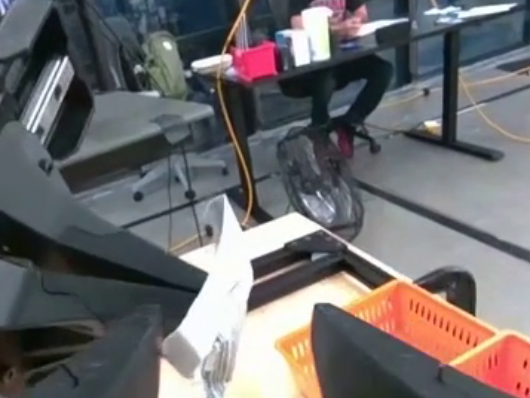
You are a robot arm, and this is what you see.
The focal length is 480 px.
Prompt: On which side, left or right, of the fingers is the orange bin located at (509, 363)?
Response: Right.

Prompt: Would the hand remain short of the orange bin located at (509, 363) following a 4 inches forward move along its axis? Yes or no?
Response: Yes.

